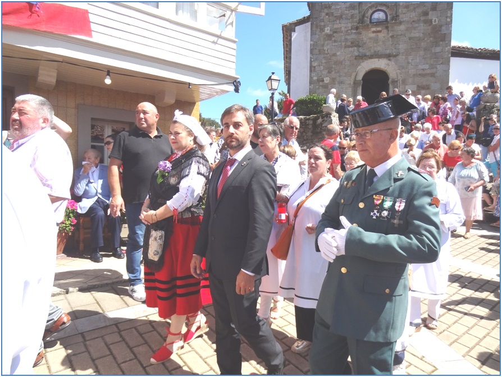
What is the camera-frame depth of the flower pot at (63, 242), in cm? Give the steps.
Opposite edges: (63, 232), (61, 254)
Actual span parallel to the image plane: about 37.2 cm
Span in the image = sqrt((63 - 61)^2 + (254 - 232)^2) = 22 px
Focal length: about 320 px
Distance = focal length * actual span / span in the image = 320 * 37.2 / 22 = 541.1 cm
